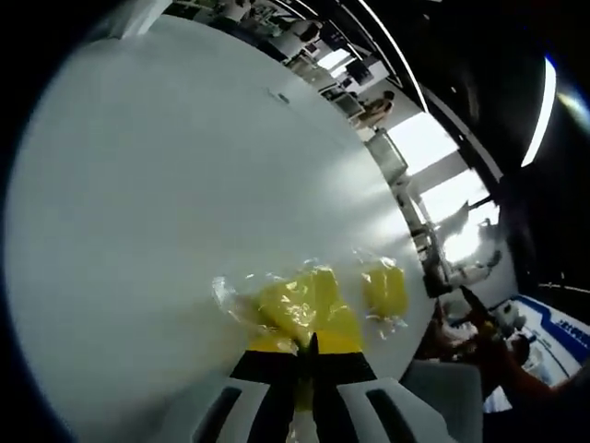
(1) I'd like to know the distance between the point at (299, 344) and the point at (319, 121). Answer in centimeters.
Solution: 52.9 centimetres
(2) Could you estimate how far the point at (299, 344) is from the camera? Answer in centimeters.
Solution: 9.4 centimetres
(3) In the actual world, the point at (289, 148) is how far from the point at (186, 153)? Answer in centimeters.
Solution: 16.7 centimetres
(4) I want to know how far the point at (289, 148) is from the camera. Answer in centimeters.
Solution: 26.8 centimetres
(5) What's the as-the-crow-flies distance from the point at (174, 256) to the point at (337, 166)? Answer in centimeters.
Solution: 36.5 centimetres
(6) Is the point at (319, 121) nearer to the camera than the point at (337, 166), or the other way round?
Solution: the point at (337, 166)
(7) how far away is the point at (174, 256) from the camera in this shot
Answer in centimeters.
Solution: 10.2 centimetres
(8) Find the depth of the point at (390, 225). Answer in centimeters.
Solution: 52.1 centimetres
